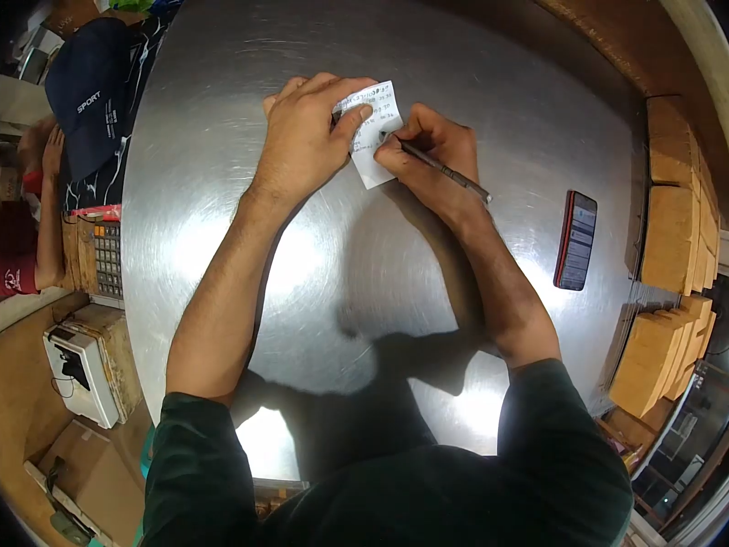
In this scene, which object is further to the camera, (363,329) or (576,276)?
(576,276)

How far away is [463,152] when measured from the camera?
0.760 feet

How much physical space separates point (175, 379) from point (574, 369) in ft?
2.215

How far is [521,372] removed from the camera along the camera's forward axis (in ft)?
1.031

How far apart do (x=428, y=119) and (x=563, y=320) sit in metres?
0.411

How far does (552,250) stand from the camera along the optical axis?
1.193 feet

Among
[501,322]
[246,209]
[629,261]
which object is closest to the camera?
[246,209]

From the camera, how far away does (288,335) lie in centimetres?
31.6

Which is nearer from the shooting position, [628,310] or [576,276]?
[576,276]

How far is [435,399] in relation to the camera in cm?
37.6

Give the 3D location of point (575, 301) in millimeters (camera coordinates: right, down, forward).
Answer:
(375, 49, 395)

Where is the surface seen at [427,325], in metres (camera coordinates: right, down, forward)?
(0.080, 0.067, 0.349)

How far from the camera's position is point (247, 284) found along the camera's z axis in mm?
249

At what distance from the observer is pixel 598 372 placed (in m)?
0.452

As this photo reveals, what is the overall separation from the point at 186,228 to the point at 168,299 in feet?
0.292

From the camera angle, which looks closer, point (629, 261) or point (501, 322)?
point (501, 322)

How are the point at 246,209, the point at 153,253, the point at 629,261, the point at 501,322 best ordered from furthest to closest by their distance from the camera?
the point at 629,261 → the point at 501,322 → the point at 153,253 → the point at 246,209

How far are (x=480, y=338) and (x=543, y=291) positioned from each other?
13.4 centimetres

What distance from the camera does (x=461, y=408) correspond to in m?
0.390

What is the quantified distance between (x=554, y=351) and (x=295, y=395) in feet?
1.155

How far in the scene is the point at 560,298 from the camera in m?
0.388

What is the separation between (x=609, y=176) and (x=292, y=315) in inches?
22.96

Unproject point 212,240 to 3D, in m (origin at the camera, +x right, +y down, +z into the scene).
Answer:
(-0.169, -0.037, 0.278)
